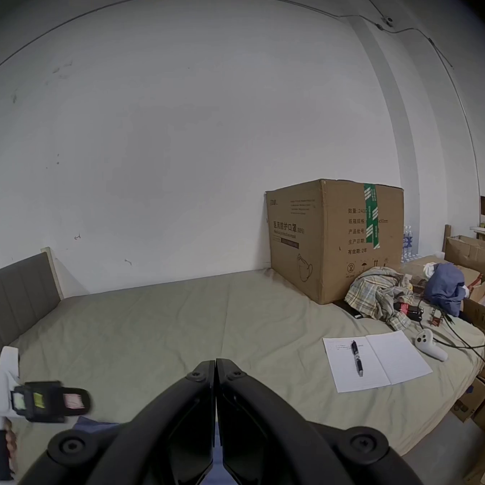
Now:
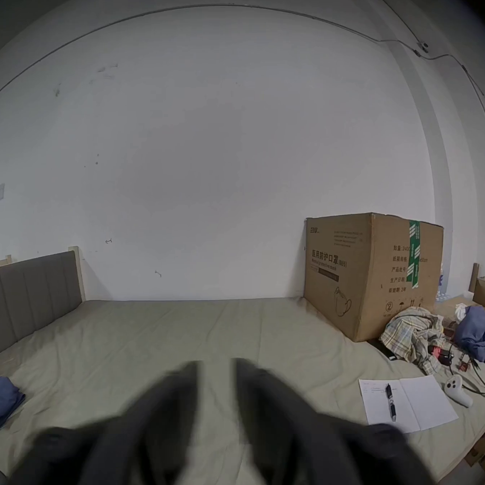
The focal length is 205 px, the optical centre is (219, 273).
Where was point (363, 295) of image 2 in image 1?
[321, 259]
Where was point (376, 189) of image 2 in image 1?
[335, 158]
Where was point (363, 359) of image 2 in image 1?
[327, 319]
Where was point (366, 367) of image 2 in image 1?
[331, 326]
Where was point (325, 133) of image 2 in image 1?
[279, 107]
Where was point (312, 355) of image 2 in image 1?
[276, 319]
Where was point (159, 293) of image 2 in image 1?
[132, 280]
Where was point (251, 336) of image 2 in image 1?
[219, 308]
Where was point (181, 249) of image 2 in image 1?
[147, 235]
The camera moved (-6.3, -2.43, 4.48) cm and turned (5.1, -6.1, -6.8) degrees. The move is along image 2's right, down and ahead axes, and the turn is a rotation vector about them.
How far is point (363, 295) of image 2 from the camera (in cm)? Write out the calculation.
Same point in image 1: (321, 259)
Lens distortion: too large to triangulate
Depth ≈ 63.8 cm
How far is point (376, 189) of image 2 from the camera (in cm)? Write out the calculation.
Same point in image 1: (335, 158)
Lens distortion: too large to triangulate
Depth ≈ 104.2 cm
